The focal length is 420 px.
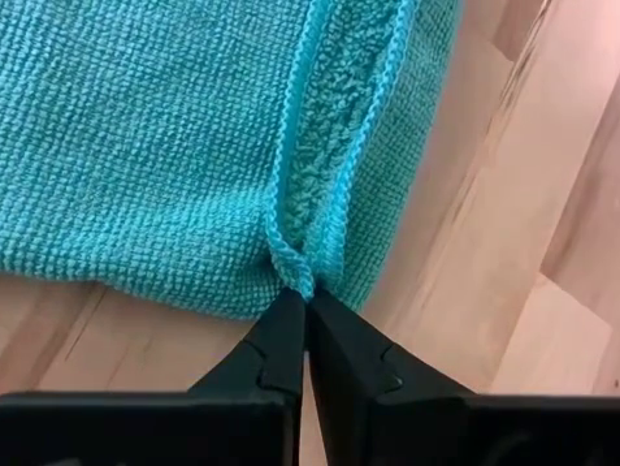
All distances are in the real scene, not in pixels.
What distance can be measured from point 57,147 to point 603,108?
6.87 inches

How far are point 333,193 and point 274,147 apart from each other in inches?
0.72

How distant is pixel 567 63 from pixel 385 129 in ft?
0.272

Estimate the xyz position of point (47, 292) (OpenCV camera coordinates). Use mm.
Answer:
(-56, 13, 84)

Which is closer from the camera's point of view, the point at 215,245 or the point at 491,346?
the point at 215,245

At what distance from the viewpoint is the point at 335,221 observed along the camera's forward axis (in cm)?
10.1

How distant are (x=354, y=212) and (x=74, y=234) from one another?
0.065 metres

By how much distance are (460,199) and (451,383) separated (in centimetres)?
7.8

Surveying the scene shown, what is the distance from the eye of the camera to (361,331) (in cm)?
8.0

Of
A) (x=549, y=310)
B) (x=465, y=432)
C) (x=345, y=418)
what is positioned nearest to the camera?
(x=465, y=432)

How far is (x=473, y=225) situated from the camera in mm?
133

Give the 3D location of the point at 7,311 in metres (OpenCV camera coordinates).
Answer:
(-0.063, 0.016, 0.082)

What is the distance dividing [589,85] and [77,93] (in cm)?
16.3

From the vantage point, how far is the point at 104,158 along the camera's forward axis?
8.8 cm

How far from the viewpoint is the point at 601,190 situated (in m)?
0.156

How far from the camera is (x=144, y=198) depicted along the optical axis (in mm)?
92

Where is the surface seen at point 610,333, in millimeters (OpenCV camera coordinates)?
(106, 36, 157)

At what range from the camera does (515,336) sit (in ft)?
0.457

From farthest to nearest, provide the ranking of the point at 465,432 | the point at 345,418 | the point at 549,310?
the point at 549,310
the point at 345,418
the point at 465,432

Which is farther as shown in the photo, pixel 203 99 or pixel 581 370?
pixel 581 370

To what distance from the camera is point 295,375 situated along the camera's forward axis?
0.064 m

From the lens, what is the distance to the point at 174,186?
0.309ft

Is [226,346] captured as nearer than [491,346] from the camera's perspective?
Yes
